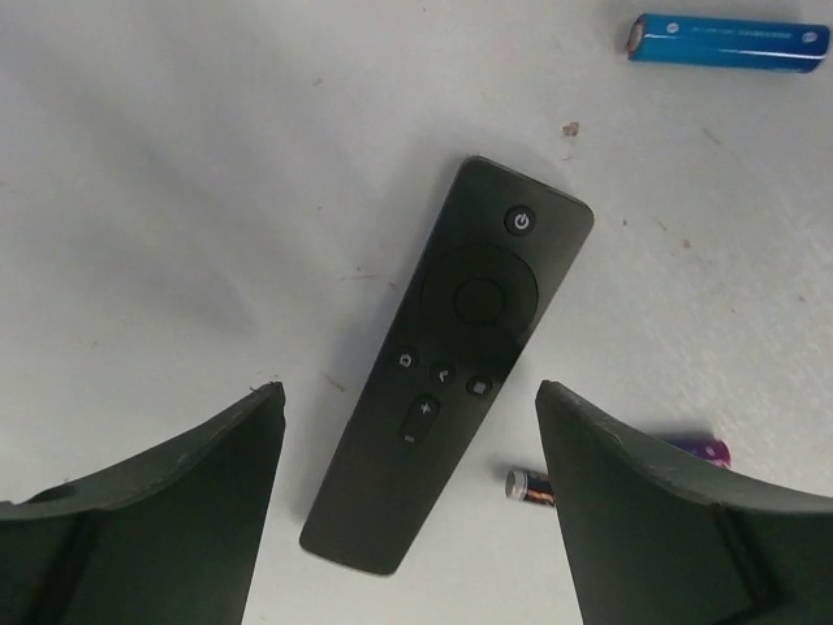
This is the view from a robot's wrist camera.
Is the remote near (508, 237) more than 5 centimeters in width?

nope

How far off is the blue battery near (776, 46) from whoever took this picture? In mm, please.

115 millimeters

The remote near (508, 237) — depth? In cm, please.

13 centimeters

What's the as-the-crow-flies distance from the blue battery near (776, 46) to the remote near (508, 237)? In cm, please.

7 centimeters

